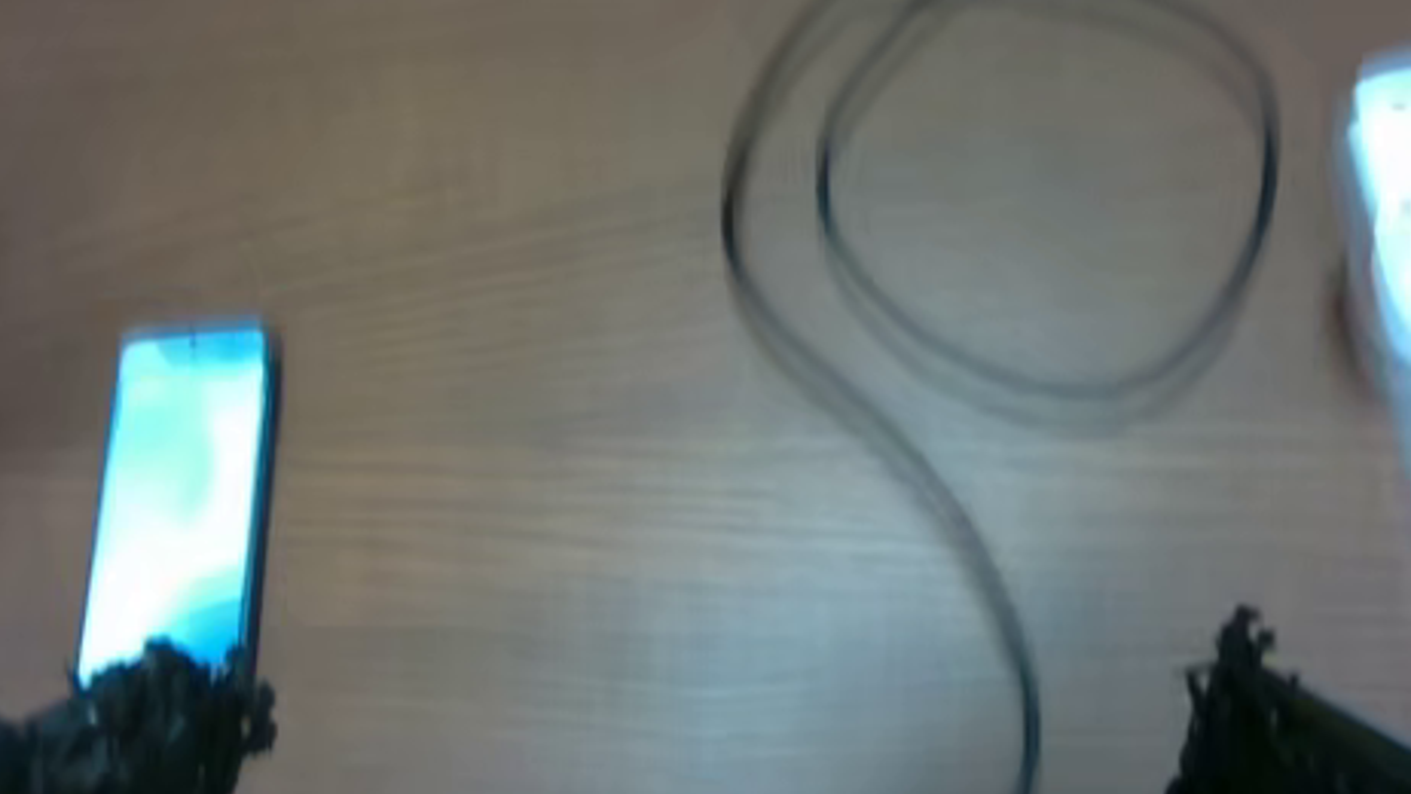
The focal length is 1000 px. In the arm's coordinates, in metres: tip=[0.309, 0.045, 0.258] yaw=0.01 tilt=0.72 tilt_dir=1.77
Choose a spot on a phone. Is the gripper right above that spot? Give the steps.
Phone: at (187, 462)
Going straight down, the gripper lands at: (845, 646)
Error right in the image ≈ -0.270 m
Error up in the image ≈ 0.069 m
Image right, in the arm's axes = (cos(yaw), sin(yaw)) = (cos(0.01), sin(0.01)) = (1.000, 0.010)
Image up, in the arm's axes = (-sin(yaw), cos(yaw)) = (-0.010, 1.000)
Move = error right × image right + error up × image up = -0.270 × (1.000, 0.010) + 0.069 × (-0.010, 1.000) = (-0.271, 0.066) m
New position = tip + move = (0.309, 0.045) + (-0.271, 0.066) = (0.038, 0.111) m
Length of the move = √((-0.271)² + 0.066²) = 0.279 m
Lined up (within 0.02 m)? 0.279 ≥ 0.02, so no
